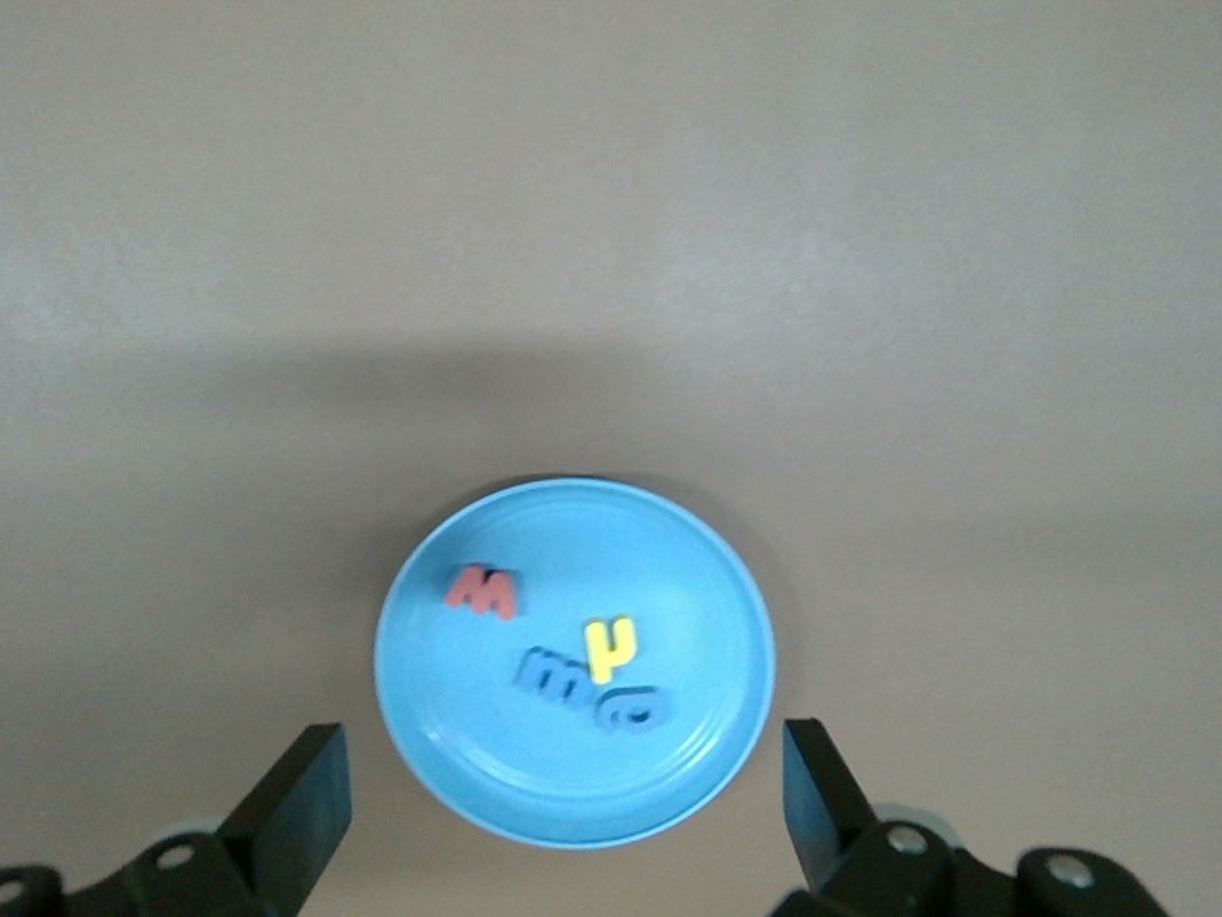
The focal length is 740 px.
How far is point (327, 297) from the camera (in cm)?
36.1
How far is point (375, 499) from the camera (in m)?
0.378
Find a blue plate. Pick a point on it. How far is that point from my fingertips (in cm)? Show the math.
Where the fingertips would meet: pixel (566, 730), depth ≈ 16.4 cm
Blue plate: pixel (575, 660), depth ≈ 38.8 cm
Ahead = object depth - fingertip depth = 38.8 - 16.4 = 22.4 cm
Right of the fingertips ≈ -1.0 cm
Down from the fingertips ≈ 4.5 cm
Straight-line distance = √(ahead² + right² + down²) = √(22.4² + (-1.0)² + 4.5²) = 22.9 cm
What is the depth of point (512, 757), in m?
0.395
